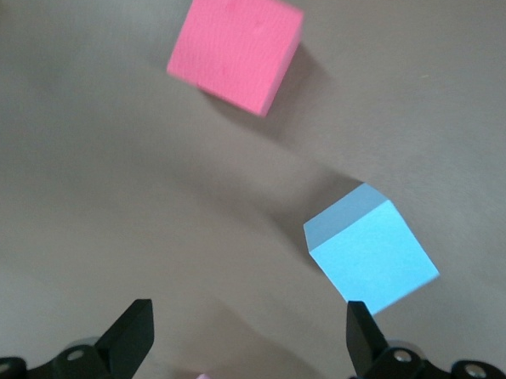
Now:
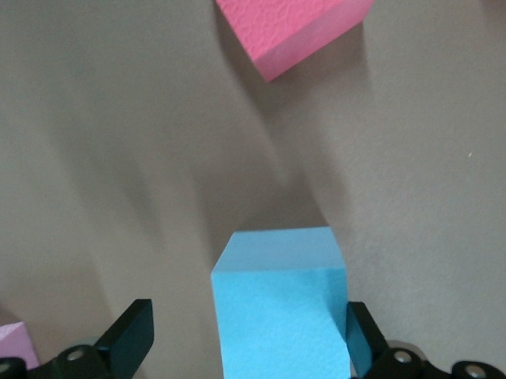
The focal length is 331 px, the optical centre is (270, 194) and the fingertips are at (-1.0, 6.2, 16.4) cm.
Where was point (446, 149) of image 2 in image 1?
[407, 83]
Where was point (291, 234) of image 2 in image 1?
[341, 203]
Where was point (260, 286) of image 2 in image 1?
[343, 242]
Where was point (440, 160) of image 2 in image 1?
[408, 92]
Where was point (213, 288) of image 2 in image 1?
[315, 260]
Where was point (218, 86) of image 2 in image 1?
[235, 139]
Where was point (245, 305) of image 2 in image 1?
[341, 260]
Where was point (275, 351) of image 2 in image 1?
[377, 277]
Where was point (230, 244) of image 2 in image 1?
[306, 232]
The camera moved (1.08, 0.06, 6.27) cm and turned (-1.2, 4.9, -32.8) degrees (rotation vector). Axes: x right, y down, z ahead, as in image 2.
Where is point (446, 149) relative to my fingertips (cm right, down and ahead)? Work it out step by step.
Same point in image 1: (407, 83)
Lens distortion: small
Without the rotation = (407, 83) rotated by (1.2, -4.9, 32.8) degrees = (415, 161)
Disparity in x = 415 - 446 = -31 px
Pixels from centre = 415 - 270 = 145 px
Depth = (focal length * move right - pixels from centre * move ahead) / disparity = (331 * 1.08 - 145 * 6.27) / (-31) = (357.48 - 909.15) / (-31) = -551.67 / (-31) = 17.8 cm
Right of the camera = (x - centre x) * depth / focal length = (446 - 270) * 17.8 / 331 = 9.5 cm
Down from the camera = (y - centre y) * depth / focal length = (149 - 194) * 17.8 / 331 = -2.4 cm
From the fingertips = (right, down, depth) - fingertips = (9.5, -2.4, 17.8) - (-1.0, 6.2, 16.4) = (10.5, -8.6, 1.4) cm
Between the fingers? no
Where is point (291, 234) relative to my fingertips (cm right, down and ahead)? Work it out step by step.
Same point in image 1: (341, 203)
Lens distortion: small, but there's too little parallax to triangulate reliably
Depth by eye ≈ 19.0 cm
Right of the camera = (x - centre x) * depth / focal length = (291 - 270) * 19.0 / 331 = 1.2 cm
Down from the camera = (y - centre y) * depth / focal length = (234 - 194) * 19.0 / 331 = 2.3 cm
From the fingertips = (right, down, depth) - fingertips = (1.2, 2.3, 19.0) - (-1.0, 6.2, 16.4) = (2.2, -3.9, 2.6) cm
Between the fingers? no
